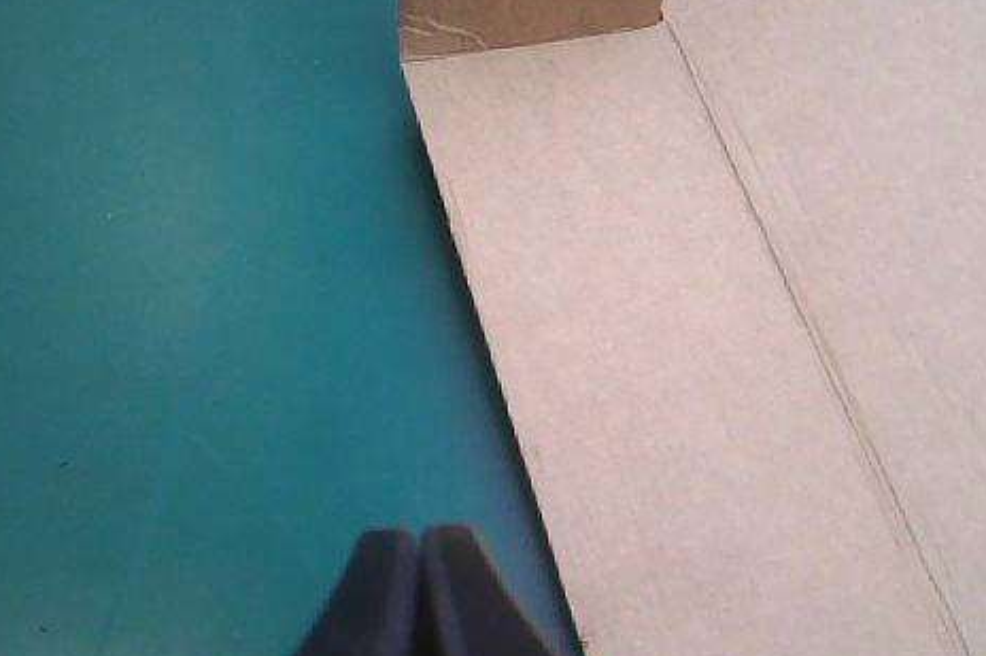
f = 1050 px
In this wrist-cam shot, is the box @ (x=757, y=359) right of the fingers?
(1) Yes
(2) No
1
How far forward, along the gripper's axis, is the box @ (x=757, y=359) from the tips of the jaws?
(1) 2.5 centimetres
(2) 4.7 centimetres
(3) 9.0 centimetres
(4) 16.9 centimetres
4
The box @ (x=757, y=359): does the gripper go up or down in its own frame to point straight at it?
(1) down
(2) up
1
